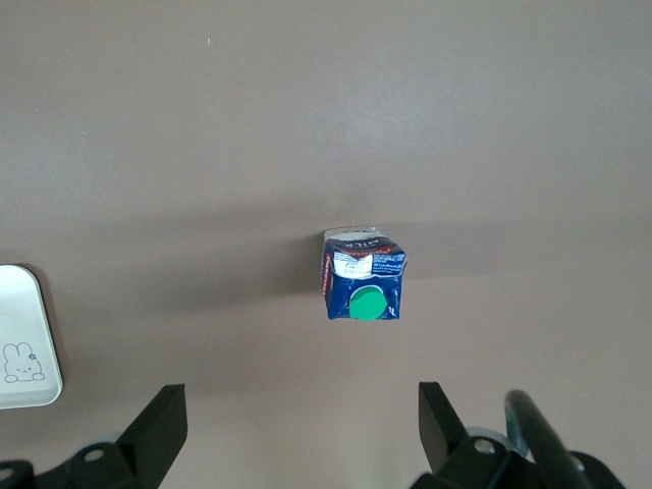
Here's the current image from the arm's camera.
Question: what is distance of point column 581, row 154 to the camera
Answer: It's roughly 52.7 cm from the lens.

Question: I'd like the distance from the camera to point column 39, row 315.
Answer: It's roughly 56.6 cm from the lens.

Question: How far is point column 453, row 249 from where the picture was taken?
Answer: I'd say 55.5 cm.

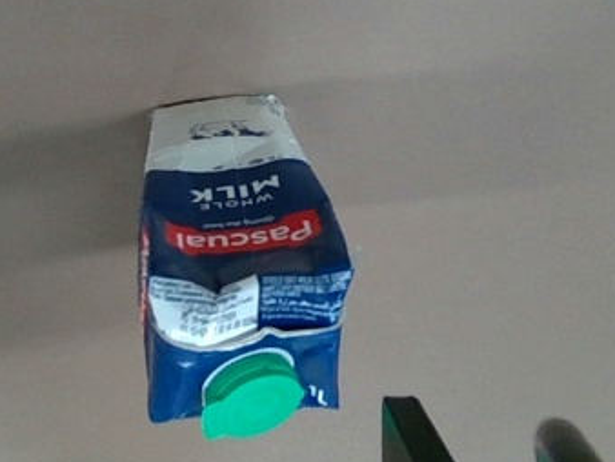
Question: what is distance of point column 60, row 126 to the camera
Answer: It's roughly 38.8 cm from the lens.

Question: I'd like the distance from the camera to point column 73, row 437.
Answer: It's roughly 50.4 cm from the lens.

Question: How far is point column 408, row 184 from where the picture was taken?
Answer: I'd say 44.2 cm.

